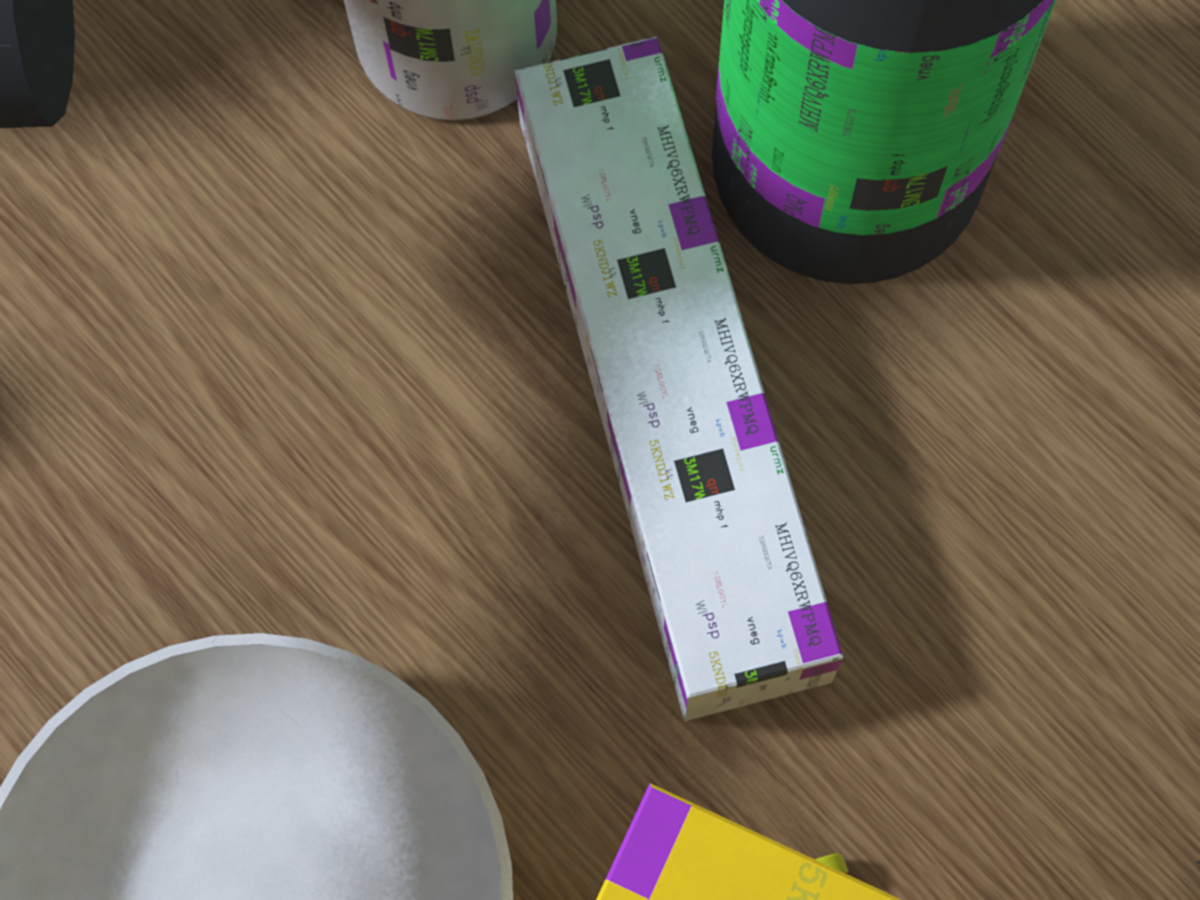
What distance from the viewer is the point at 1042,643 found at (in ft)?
2.15

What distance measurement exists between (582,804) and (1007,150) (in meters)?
0.25

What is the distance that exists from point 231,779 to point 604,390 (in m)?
0.16

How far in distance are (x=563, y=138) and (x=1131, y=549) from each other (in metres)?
0.21

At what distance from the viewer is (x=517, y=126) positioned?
708 millimetres

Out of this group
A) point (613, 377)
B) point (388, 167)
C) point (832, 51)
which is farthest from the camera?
point (388, 167)

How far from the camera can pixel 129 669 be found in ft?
2.03

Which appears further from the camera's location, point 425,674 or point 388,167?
point 388,167

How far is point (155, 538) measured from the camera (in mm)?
668

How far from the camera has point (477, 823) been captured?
61.4 cm

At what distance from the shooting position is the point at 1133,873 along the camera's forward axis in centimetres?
63.5

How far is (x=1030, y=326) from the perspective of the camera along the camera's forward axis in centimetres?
68.5

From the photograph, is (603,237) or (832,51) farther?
(603,237)

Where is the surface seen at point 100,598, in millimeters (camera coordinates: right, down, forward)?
(-151, 45, 663)

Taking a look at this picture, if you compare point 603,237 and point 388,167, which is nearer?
point 603,237

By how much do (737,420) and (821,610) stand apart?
0.06 metres

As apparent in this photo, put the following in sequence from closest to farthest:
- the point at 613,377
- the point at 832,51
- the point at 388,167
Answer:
the point at 832,51
the point at 613,377
the point at 388,167

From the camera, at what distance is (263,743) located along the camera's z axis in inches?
25.23

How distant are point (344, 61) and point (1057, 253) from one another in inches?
9.37

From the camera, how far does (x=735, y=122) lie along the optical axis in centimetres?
63.7

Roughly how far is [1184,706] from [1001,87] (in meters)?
0.20

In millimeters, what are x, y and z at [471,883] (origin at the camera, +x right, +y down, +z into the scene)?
(-36, 122, 616)

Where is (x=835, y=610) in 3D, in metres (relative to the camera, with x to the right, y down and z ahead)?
(0.071, 0.048, 0.659)
